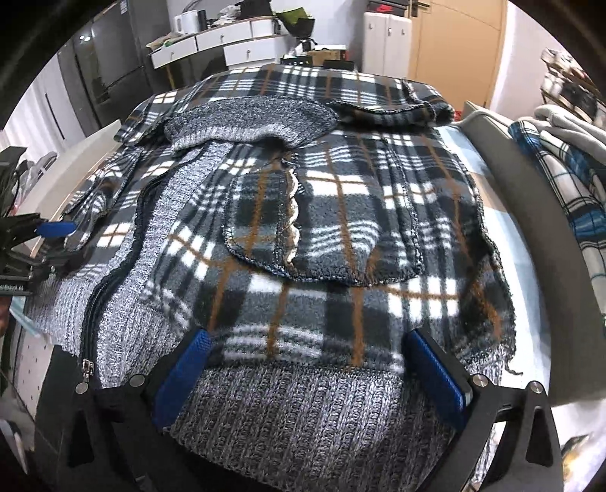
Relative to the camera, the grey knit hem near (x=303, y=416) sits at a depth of 8 centimeters.
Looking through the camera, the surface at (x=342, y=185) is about 16 centimeters away.
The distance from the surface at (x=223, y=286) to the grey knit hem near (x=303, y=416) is 8 centimeters.
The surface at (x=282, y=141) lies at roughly 20 centimeters from the camera.
